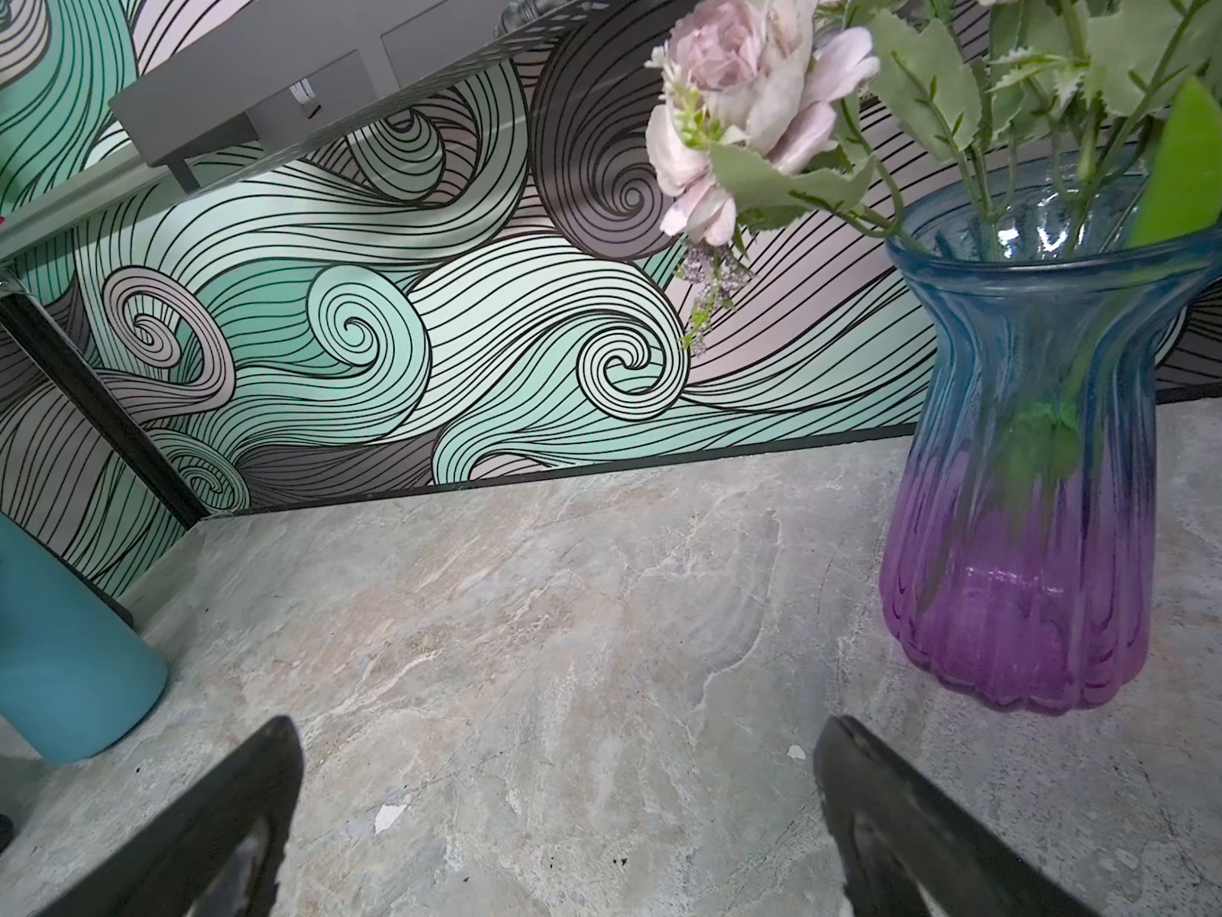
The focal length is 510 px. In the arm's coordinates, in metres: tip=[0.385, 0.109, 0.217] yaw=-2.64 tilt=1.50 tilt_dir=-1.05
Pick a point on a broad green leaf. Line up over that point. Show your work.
Broad green leaf: pixel (922, 84)
Spot straight below the gripper: below the picture
Offset right in the picture ≈ 0.169 m
Offset up in the picture ≈ 0.188 m
Picture right, in the arm's axes = (cos(yaw), sin(yaw)) = (cos(-2.64), sin(-2.64)) = (-0.877, -0.481)
Picture up, in the arm's axes = (-sin(yaw), cos(yaw)) = (0.481, -0.877)
Move = offset right × picture right + offset up × picture up = 0.169 × (-0.877, -0.481) + 0.188 × (0.481, -0.877) = (-0.058, -0.246) m
Target = tip + move = (0.385, 0.109) + (-0.058, -0.246) = (0.327, -0.137) m
Distance to move = √((-0.058)² + (-0.246)²) = 0.253 m
Already lined up (within 0.02 m)? 0.253 ≥ 0.02, so no
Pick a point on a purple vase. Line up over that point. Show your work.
Purple vase: pixel (1019, 552)
Spot straight below the gripper: below the picture
Offset right in the picture ≈ 0.174 m
Offset up in the picture ≈ 0.116 m
Picture right, in the arm's axes = (cos(yaw), sin(yaw)) = (cos(-2.64), sin(-2.64)) = (-0.877, -0.481)
Picture up, in the arm's axes = (-sin(yaw), cos(yaw)) = (0.481, -0.877)
Move = offset right × picture right + offset up × picture up = 0.174 × (-0.877, -0.481) + 0.116 × (0.481, -0.877) = (-0.097, -0.185) m
Target = tip + move = (0.385, 0.109) + (-0.097, -0.185) = (0.288, -0.076) m
Distance to move = √((-0.097)² + (-0.185)²) = 0.209 m
Already lined up (within 0.02 m)? 0.209 ≥ 0.02, so no
